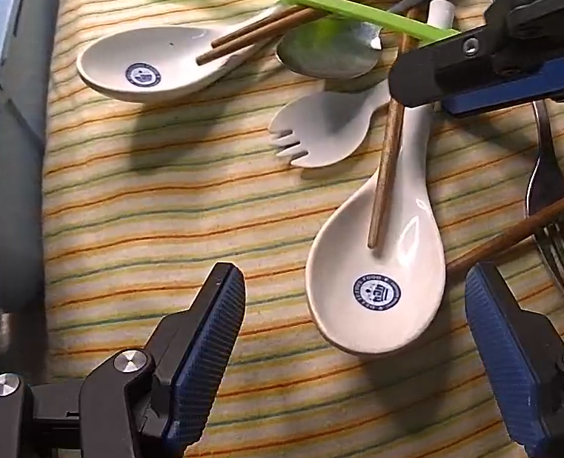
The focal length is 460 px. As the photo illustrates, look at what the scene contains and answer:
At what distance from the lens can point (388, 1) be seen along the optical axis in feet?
0.628

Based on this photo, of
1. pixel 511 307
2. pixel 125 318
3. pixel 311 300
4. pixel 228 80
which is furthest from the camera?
pixel 228 80

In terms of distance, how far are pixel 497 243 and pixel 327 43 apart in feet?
0.333

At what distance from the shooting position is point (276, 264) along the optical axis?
0.153m

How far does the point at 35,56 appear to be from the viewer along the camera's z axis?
0.590 feet

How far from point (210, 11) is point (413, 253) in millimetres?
144

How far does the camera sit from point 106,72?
15.5cm

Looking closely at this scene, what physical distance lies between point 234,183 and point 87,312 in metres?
0.072

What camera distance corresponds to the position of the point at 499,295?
9.5cm

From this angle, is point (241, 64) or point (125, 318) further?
point (241, 64)

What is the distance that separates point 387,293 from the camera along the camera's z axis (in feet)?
0.446

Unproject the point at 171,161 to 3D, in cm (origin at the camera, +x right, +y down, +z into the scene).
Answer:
(-4.2, -2.4, 16.9)

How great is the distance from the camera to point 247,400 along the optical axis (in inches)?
5.37

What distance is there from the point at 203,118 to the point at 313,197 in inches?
2.15

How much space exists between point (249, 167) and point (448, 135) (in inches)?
3.09

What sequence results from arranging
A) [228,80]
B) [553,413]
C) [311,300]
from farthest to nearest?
[228,80]
[311,300]
[553,413]

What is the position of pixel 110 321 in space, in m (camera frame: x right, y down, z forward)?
(-0.059, 0.033, 0.147)

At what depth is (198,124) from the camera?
0.175 m

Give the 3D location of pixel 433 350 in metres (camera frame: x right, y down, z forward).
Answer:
(0.047, 0.040, 0.139)

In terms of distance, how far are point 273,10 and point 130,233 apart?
0.357ft

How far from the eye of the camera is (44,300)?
16.1cm

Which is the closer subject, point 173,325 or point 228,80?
point 173,325
